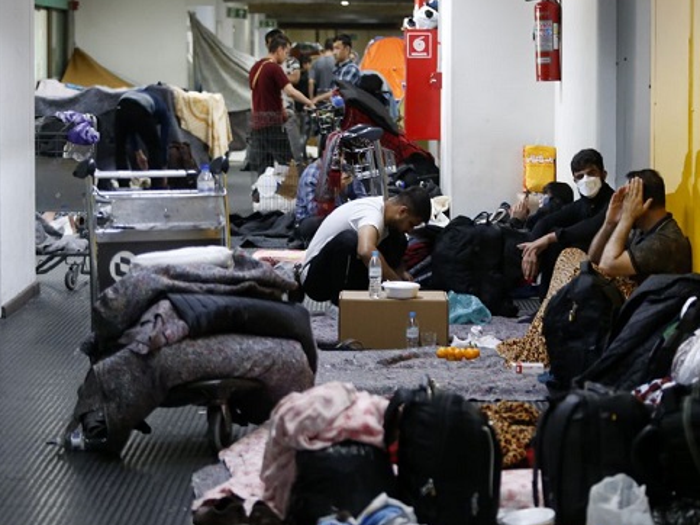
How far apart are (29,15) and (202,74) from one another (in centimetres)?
1720

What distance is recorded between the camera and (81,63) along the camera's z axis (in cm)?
2709

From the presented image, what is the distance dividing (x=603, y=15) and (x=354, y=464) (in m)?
6.10

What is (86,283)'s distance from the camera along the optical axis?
39.3 ft

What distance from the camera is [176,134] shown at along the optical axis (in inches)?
657

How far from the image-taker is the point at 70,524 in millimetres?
5732

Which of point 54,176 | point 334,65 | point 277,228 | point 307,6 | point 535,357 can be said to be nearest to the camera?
point 535,357

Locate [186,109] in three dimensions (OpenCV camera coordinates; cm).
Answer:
(-167, -156, 1702)

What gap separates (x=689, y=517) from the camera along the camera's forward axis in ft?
17.1

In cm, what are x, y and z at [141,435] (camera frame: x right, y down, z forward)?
(-89, 74, 714)

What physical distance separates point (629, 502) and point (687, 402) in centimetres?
37

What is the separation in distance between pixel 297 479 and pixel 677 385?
133 cm

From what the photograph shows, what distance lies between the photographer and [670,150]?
866 centimetres

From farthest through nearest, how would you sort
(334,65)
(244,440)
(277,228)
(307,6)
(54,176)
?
(307,6) > (334,65) > (277,228) > (54,176) > (244,440)

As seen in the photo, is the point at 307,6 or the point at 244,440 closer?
the point at 244,440

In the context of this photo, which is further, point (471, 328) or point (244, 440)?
point (471, 328)

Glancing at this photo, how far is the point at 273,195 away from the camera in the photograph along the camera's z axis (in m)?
16.7

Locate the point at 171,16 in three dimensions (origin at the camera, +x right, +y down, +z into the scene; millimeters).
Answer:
(-2978, -4104, 27930)

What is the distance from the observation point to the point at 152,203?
30.3ft

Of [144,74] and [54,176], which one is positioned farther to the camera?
[144,74]

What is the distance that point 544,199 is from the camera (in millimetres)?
11246

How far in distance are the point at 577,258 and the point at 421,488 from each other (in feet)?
13.8

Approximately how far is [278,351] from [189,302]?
41cm
